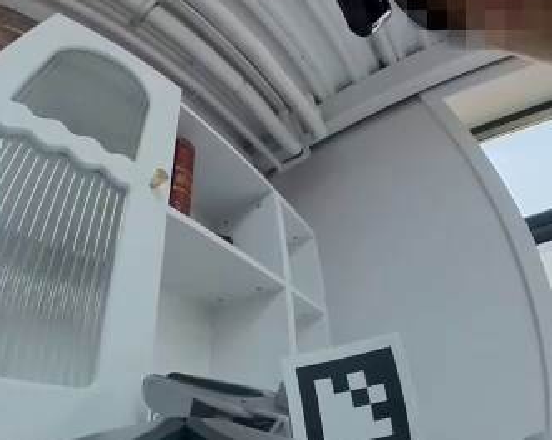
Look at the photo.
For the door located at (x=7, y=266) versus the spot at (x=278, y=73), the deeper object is the spot at (x=278, y=73).
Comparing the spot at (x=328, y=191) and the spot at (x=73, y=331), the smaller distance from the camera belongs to the spot at (x=73, y=331).
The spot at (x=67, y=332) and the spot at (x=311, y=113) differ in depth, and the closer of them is the spot at (x=67, y=332).
